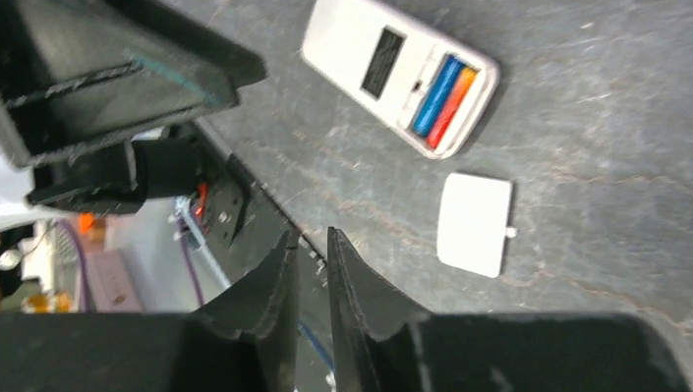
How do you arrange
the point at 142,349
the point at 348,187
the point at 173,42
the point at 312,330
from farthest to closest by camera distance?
the point at 312,330 > the point at 348,187 > the point at 173,42 > the point at 142,349

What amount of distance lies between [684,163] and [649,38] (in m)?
0.048

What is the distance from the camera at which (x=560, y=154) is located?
191mm

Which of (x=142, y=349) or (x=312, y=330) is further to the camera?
(x=312, y=330)

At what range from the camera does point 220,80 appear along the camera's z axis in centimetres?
15.6

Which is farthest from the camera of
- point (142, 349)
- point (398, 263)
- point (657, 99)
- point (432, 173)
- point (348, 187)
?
point (348, 187)

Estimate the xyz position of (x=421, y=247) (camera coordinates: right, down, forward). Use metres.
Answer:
(0.043, 0.030, 0.251)

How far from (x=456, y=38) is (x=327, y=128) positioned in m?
0.110

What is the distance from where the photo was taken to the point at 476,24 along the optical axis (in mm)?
212

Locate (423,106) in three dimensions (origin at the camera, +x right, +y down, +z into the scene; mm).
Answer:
(39, -46, 222)

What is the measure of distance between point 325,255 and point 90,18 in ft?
0.710

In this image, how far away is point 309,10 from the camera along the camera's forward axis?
0.985 feet

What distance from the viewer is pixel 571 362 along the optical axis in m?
0.033

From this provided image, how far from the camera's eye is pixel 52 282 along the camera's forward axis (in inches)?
46.26

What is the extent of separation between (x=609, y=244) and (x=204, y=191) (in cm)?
35.0

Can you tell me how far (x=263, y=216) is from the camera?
36.7cm

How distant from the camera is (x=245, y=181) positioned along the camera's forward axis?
0.384 metres

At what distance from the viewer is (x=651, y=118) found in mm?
166

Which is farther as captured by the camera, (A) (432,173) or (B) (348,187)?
(B) (348,187)

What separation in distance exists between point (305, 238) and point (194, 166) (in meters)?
0.160

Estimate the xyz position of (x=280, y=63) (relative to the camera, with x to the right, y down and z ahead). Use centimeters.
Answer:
(-5.2, -10.5, 33.1)

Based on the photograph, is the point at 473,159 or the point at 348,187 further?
the point at 348,187

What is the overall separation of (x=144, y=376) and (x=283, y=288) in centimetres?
6.1
